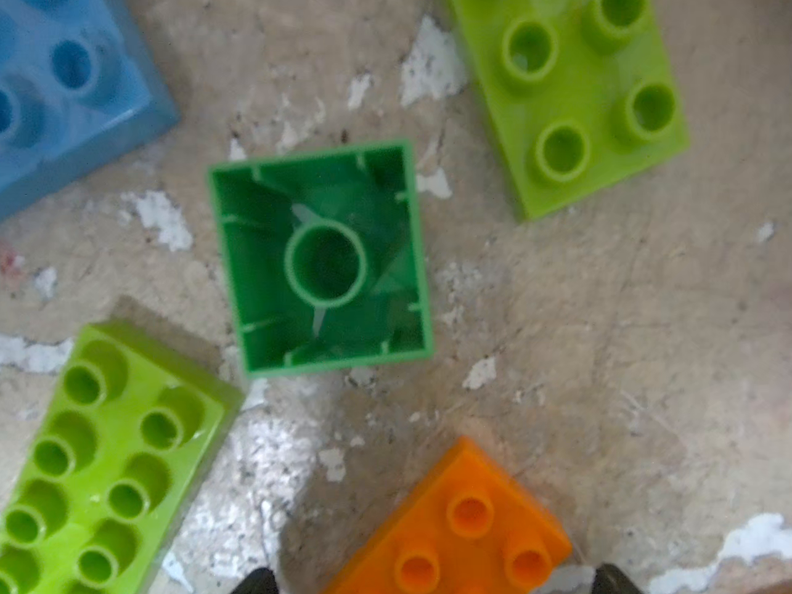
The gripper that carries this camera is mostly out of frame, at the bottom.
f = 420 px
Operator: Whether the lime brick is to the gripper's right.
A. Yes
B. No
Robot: B. No
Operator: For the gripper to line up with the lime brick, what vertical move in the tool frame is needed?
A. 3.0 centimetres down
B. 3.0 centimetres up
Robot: B. 3.0 centimetres up
